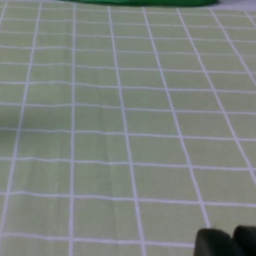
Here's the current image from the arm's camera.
the cloth at [141, 136] depth estimate ... 39.2 cm.
farthest of point [115, 239] and point [206, 24] ... Point [206, 24].
depth at point [251, 56] ... 55.7 cm.
